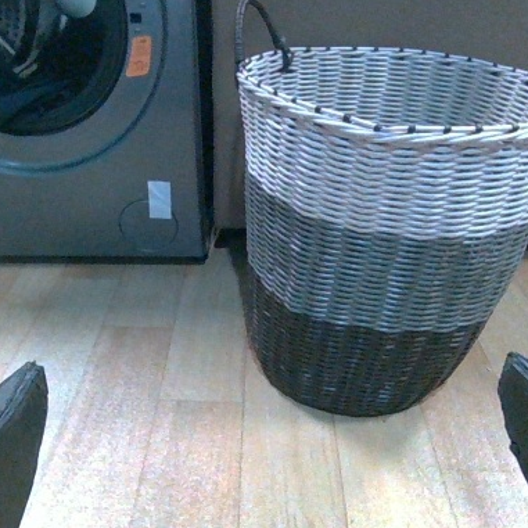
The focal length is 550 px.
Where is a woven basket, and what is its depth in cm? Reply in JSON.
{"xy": [405, 168], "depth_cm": 57.0}
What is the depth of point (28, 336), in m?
0.956
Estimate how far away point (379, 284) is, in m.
0.652
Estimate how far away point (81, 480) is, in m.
0.696
